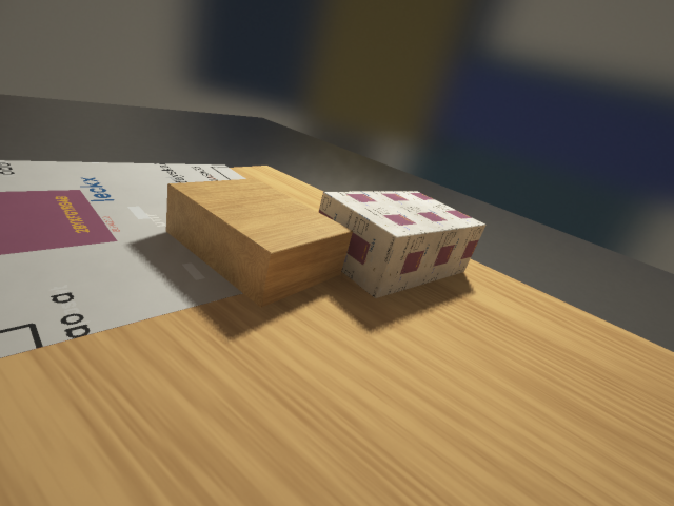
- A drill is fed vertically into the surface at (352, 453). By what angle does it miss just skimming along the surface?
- Approximately 90 degrees
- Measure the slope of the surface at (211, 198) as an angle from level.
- Approximately 0 degrees
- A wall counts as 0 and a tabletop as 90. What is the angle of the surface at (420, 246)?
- Approximately 0 degrees
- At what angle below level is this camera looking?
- Approximately 25 degrees
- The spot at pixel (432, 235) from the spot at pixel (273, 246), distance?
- Approximately 19 centimeters
